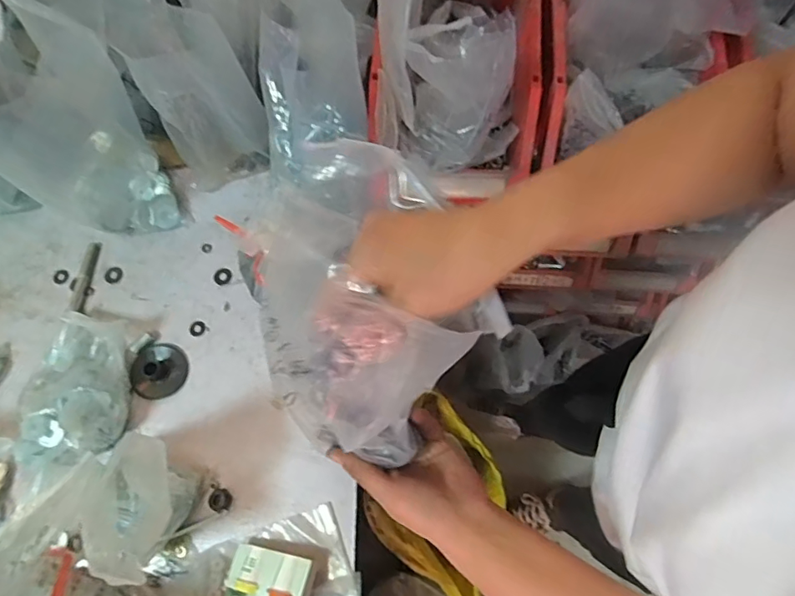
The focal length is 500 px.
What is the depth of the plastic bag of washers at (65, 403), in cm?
63.8
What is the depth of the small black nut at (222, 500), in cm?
62.4
